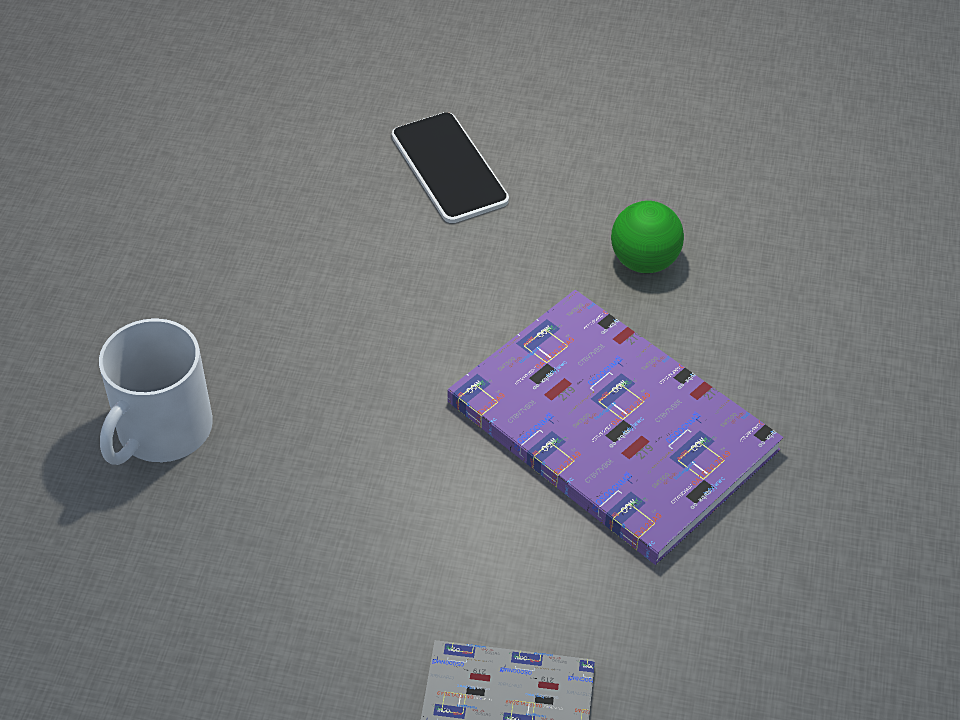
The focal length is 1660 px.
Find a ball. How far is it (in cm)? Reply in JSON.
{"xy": [647, 237], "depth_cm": 149.6}
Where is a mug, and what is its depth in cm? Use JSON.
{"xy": [159, 413], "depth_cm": 135.4}
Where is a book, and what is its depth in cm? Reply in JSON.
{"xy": [615, 424], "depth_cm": 141.0}
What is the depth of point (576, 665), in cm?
127.3
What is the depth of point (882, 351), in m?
1.49
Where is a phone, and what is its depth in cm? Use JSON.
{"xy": [450, 167], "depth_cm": 162.2}
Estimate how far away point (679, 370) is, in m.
1.45
